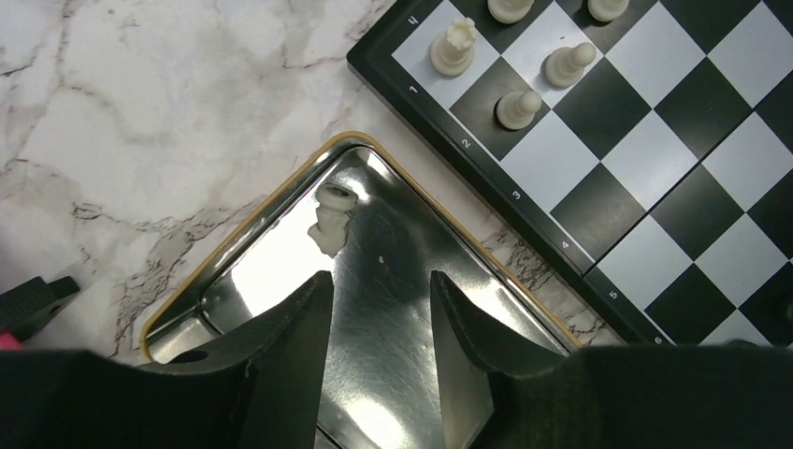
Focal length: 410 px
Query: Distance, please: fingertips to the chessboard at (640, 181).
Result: Something like 0.124 m.
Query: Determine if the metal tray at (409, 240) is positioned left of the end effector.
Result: no
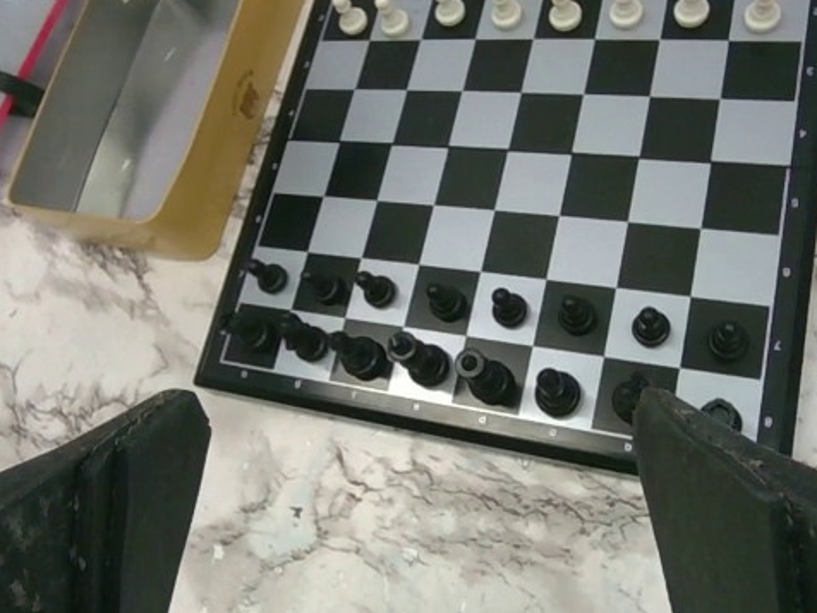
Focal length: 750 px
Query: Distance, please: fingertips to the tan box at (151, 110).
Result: Something like 0.401 m.
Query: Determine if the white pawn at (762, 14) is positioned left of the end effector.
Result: no
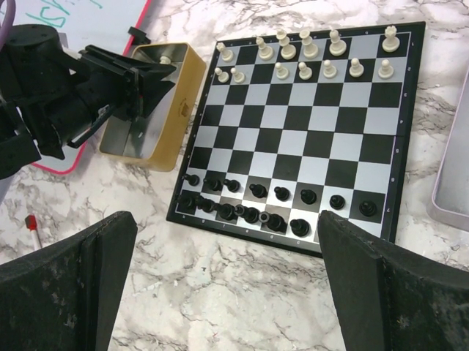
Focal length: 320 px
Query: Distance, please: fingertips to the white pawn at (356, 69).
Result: Something like 0.300 m.
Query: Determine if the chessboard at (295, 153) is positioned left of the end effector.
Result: no
